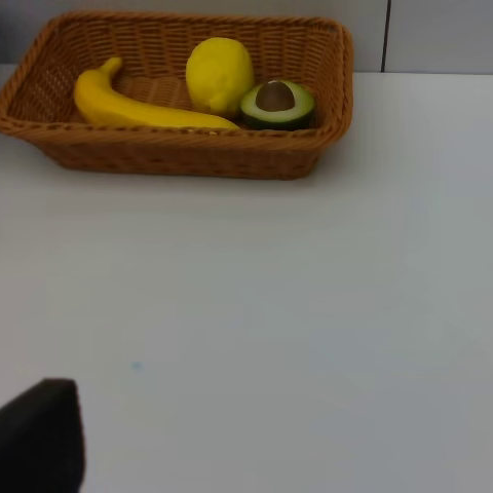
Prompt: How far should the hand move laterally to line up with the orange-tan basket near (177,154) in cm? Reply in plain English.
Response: That's 11.1 centimetres to the left.

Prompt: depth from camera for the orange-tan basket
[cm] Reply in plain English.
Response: It's 51.5 centimetres away.

